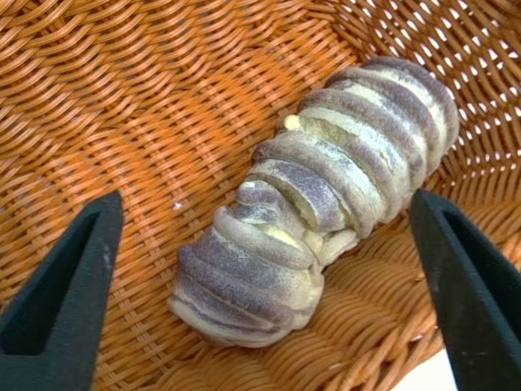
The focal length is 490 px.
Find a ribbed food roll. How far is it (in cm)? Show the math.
Pixel: (349, 157)
Edge pixels: (200, 333), (421, 67)
Size in the image = √((421 − 200)² + (333 − 67)²) = 346 px
Physical size ≈ 15.5 cm
Depth = focal length × physical size / size in the image = 490 × 15.5 / 346 = 22.0 cm
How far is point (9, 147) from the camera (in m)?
0.232
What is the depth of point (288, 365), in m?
0.184
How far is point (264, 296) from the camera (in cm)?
18.7
